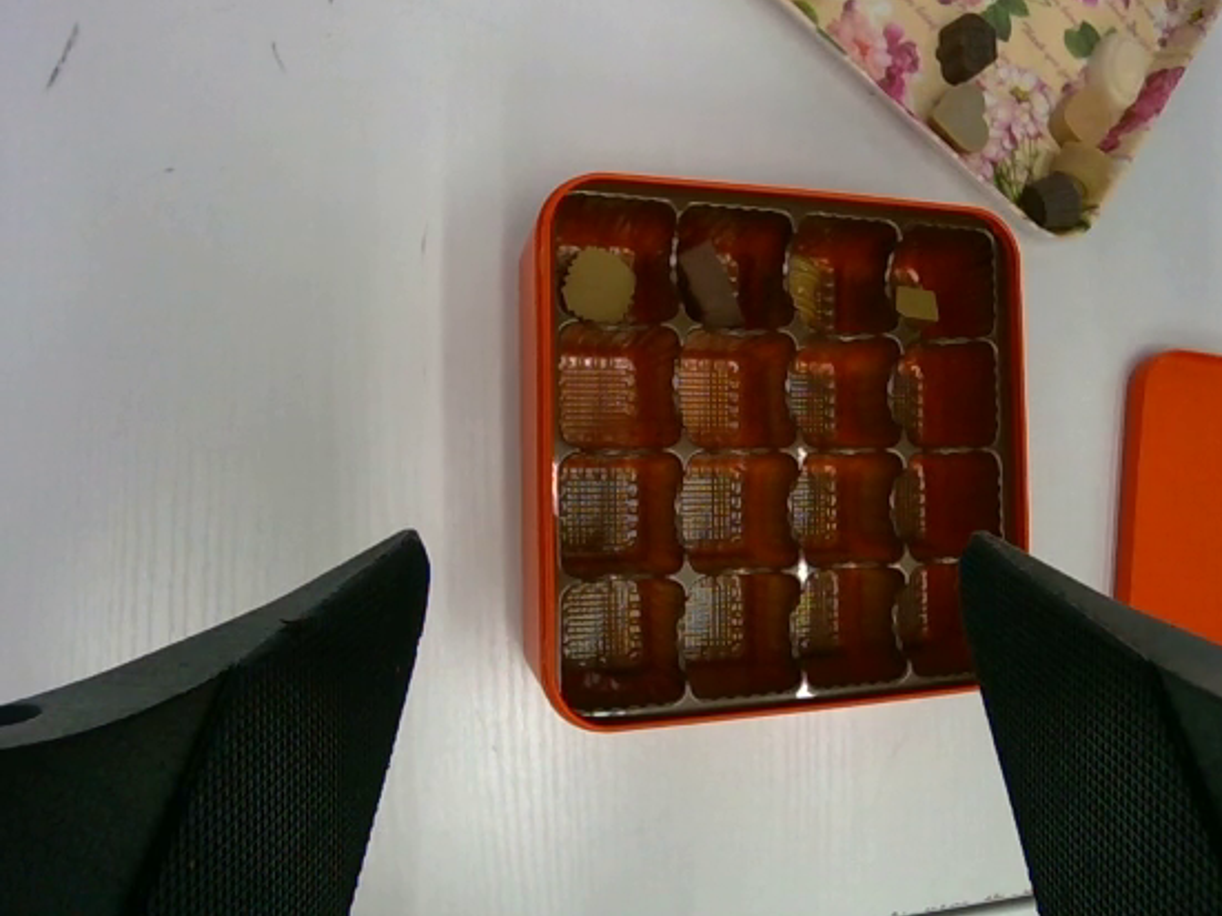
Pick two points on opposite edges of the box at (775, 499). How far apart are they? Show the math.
Real size ≈ 18.0 cm
Edges: (770, 188), (779, 710)
Size in the image = √((779 - 770)² + (710 - 188)²) = 522 px
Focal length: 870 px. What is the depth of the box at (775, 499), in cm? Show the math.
Distance = focal length × real size / size in the image = 870 × 18.0 / 522 = 30.0 cm
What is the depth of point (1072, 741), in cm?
10.7
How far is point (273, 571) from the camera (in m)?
0.297
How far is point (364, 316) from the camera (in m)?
0.308
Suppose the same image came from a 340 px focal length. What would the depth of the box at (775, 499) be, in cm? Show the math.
Distance = focal length × real size / size in the image = 340 × 18.0 / 522 = 11.7 cm
